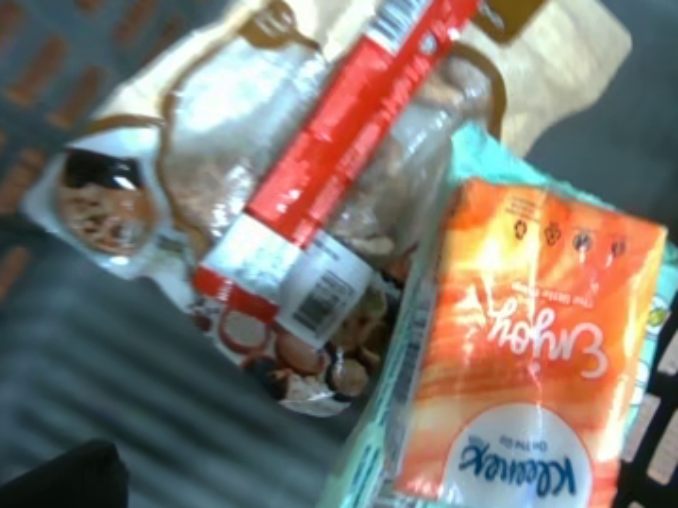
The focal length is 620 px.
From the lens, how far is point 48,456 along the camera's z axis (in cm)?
27.2

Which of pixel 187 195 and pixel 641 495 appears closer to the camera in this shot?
pixel 641 495

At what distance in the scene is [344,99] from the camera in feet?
0.79

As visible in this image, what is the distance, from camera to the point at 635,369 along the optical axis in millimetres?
133

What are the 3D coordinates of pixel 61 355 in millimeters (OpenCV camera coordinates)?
(-113, 42, 274)

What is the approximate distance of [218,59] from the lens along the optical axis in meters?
0.25

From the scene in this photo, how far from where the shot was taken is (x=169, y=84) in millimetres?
250

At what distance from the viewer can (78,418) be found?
0.27m

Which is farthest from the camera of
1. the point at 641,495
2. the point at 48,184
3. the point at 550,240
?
the point at 48,184

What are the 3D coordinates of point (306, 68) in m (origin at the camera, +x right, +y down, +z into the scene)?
(-0.012, -0.073, 0.248)

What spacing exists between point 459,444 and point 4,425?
213 mm

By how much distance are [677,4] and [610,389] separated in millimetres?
224

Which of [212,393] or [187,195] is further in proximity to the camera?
[212,393]

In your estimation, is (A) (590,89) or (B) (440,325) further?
(A) (590,89)

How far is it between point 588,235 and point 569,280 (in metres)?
0.01

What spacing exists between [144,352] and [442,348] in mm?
171

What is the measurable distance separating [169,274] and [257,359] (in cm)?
4.7

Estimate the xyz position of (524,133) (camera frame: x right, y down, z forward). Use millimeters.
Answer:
(81, -53, 261)

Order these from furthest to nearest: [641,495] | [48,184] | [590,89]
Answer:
[590,89]
[48,184]
[641,495]

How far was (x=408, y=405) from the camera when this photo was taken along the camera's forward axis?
0.459ft

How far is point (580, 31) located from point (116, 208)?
0.682 ft

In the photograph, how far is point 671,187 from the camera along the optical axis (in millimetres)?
264

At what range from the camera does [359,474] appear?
16.2 centimetres
